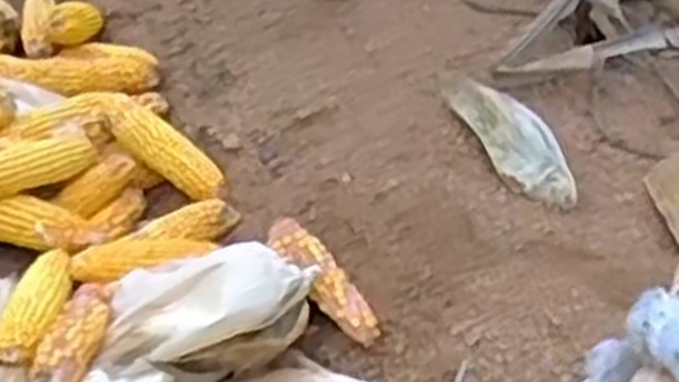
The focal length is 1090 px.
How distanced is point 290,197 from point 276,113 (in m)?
0.122

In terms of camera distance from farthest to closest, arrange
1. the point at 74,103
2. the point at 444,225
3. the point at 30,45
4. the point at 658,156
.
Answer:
the point at 30,45
the point at 74,103
the point at 658,156
the point at 444,225

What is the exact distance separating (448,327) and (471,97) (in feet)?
0.841

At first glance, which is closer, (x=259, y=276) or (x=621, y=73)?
(x=259, y=276)

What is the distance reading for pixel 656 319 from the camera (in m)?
0.413

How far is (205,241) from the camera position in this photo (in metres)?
1.052

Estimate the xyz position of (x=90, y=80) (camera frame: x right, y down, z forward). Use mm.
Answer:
(-285, -126, 1246)

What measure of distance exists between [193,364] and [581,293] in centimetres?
32.3

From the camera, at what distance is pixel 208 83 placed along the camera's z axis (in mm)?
1255

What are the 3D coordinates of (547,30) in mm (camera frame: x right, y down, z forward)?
(221, -171, 1166)

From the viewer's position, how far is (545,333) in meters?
0.882

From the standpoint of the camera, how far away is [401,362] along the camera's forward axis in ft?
2.998

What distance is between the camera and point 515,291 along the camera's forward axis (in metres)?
0.914

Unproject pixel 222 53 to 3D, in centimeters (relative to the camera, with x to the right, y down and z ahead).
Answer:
(-13.7, -16.1, 127.5)

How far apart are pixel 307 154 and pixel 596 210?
0.962 feet

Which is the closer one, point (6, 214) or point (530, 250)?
point (530, 250)

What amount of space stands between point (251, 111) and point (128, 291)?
0.915 ft

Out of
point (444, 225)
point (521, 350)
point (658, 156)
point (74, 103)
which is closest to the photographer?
point (521, 350)

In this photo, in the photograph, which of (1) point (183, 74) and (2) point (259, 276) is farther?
(1) point (183, 74)

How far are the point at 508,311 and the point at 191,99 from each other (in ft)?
1.681

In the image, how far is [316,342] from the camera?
95.4cm

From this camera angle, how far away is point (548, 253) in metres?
0.942

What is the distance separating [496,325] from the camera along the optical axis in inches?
35.19
